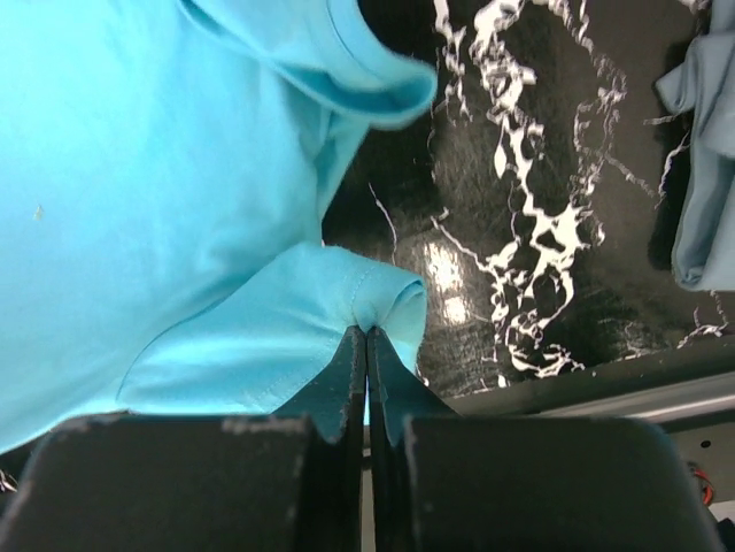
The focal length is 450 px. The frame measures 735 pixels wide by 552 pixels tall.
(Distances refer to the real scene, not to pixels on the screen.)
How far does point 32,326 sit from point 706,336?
14.80 inches

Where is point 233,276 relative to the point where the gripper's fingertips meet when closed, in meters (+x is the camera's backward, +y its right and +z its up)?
(-0.061, -0.063, 0.021)

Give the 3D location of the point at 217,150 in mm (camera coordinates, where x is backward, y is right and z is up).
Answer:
(-198, -68, 58)

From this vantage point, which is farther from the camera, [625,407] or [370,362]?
[625,407]

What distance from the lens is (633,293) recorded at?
0.860 ft

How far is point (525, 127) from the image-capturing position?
231 millimetres

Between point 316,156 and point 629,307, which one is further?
point 629,307

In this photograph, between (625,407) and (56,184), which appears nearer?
(56,184)

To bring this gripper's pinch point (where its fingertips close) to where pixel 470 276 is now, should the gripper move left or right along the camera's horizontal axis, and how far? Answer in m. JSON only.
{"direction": "right", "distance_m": 0.059}

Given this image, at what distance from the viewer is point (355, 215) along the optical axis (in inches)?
9.96

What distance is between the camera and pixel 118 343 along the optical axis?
22.3 centimetres

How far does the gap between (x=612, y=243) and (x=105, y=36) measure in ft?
0.90

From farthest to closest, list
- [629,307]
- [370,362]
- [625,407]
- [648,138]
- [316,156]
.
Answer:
[625,407], [629,307], [648,138], [316,156], [370,362]

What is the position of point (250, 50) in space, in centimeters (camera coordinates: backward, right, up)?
(-18.6, -5.1, 9.6)

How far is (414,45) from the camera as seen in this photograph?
21.9 cm

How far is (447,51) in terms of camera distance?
0.721 ft

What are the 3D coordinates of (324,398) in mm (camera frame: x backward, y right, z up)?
(-88, -9, -23)

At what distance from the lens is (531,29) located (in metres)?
0.21

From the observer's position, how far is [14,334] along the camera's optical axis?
0.22m

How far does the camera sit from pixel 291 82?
18.8cm

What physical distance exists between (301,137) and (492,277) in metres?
0.14

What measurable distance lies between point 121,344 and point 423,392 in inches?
7.48

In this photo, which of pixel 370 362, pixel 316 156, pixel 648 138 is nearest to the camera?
pixel 370 362

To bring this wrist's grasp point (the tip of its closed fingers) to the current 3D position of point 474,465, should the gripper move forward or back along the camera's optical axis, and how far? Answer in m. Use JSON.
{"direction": "back", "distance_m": 0.118}

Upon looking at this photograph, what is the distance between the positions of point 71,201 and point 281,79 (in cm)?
11.4

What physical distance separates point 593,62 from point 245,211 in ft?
0.60

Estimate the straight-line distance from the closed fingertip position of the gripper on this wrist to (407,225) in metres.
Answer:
0.12
